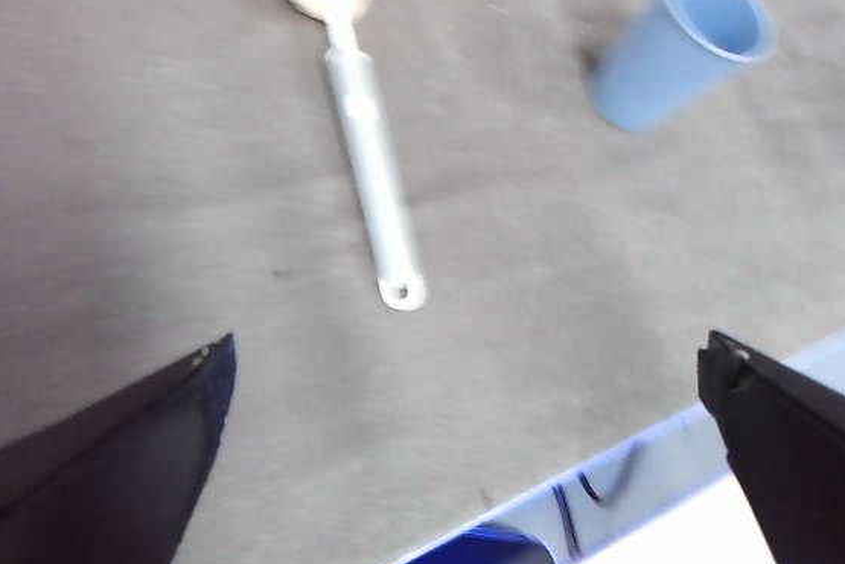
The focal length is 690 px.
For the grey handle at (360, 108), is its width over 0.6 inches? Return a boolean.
true
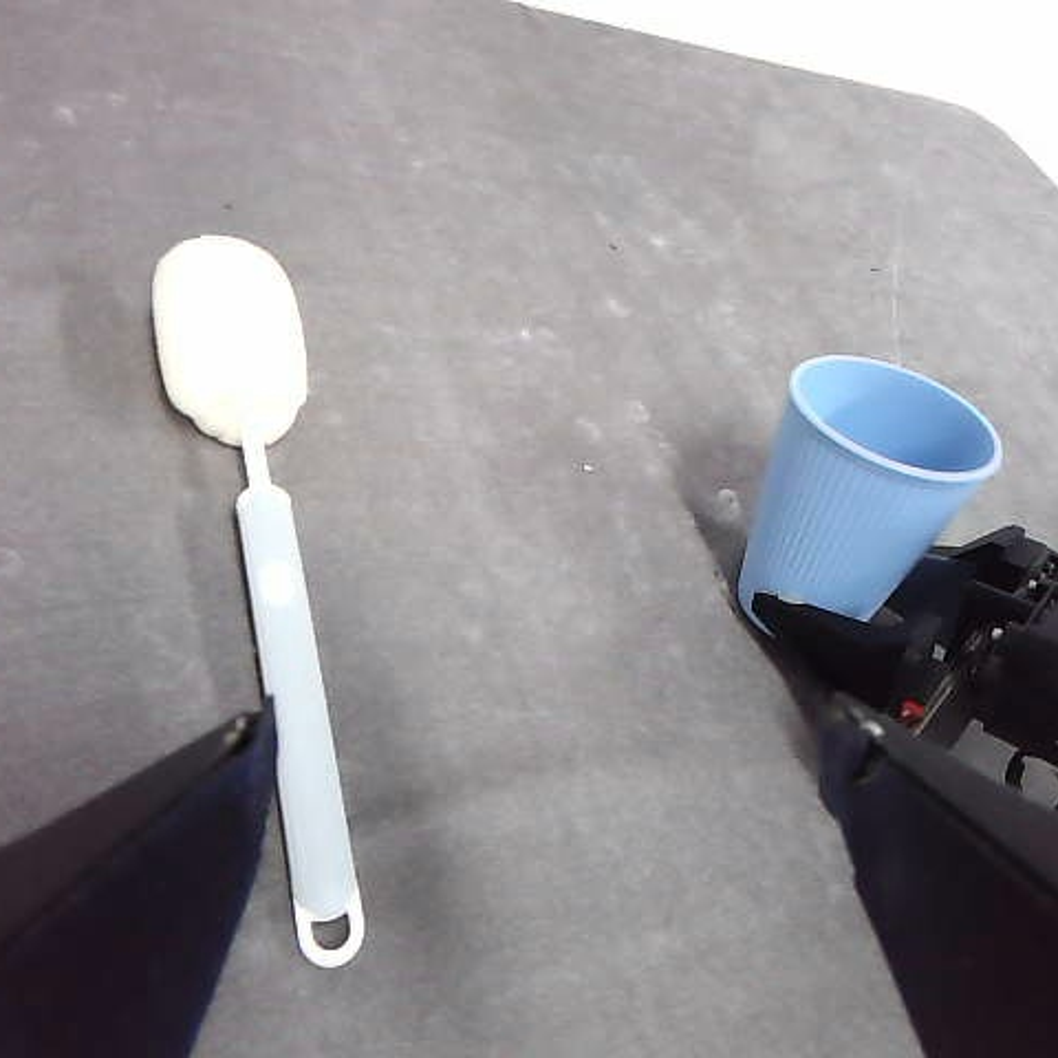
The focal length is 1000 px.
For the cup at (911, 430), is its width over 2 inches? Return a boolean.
true
